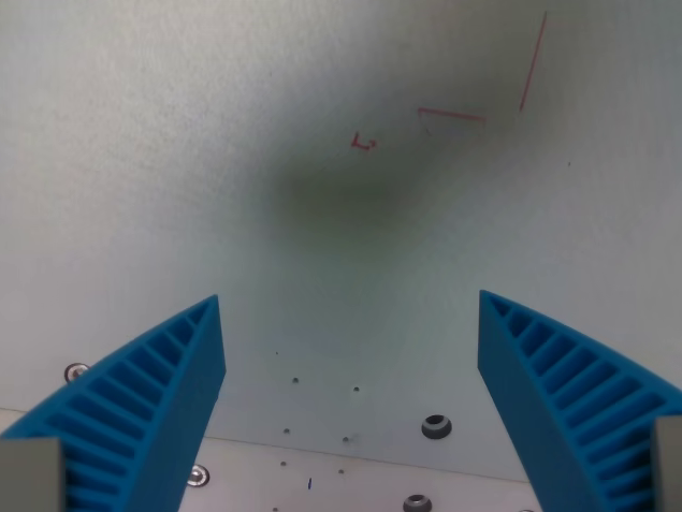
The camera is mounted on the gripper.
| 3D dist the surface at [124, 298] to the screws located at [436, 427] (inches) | 7 |
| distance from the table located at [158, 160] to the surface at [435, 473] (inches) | 9 |
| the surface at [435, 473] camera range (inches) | 15 |
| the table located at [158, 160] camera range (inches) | 12 |
